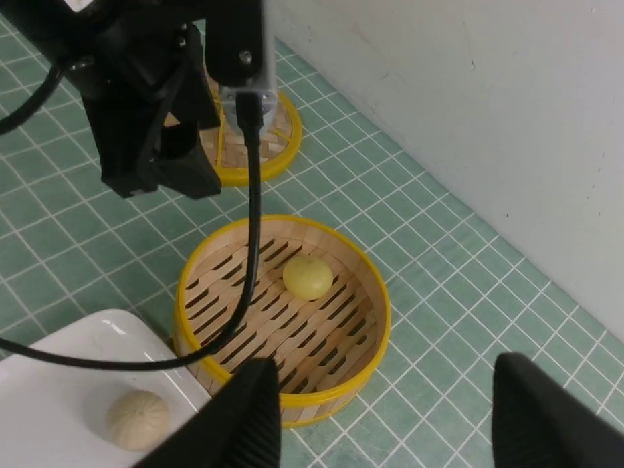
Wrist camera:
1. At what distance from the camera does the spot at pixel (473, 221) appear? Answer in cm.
88.3cm
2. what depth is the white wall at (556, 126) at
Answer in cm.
73.5cm
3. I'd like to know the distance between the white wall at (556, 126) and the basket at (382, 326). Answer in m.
0.338m
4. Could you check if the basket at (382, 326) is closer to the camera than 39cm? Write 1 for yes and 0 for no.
0
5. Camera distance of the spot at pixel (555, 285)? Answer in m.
0.840m
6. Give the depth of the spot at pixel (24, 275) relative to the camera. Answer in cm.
65.8cm
